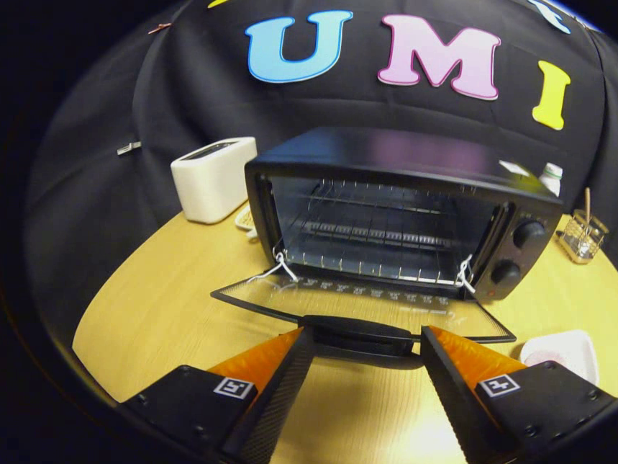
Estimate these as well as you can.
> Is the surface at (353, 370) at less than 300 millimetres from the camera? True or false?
true
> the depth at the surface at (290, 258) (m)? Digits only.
0.313
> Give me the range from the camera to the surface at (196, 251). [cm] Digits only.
42.1
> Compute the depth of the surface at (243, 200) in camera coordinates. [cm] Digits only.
52.8
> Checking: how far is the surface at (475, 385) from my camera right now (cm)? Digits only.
5.4
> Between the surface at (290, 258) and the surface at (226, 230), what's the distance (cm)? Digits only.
21.1
